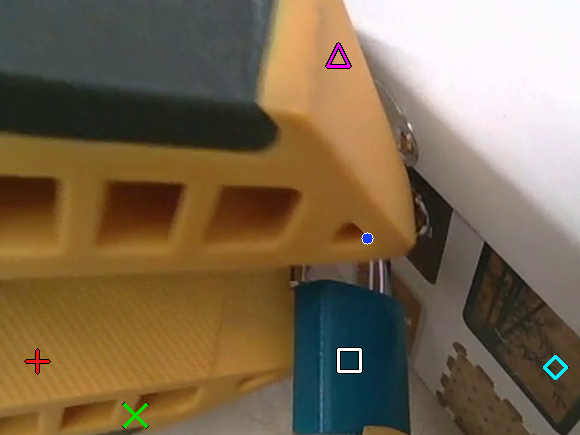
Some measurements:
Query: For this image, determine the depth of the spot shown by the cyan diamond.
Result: Somewhere near 9 cm.
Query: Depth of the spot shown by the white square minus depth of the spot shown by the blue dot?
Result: Looks like 2 cm.
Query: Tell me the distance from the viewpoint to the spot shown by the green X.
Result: 9 cm, roughly.
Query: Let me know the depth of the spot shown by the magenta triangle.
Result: Its depth is about 6 cm.
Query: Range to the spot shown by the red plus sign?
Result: That's 8 cm.
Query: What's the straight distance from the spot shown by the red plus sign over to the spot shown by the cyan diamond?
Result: About 8 cm apart.
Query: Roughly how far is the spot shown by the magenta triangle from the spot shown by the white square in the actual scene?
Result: Roughly 5 cm in a straight line.
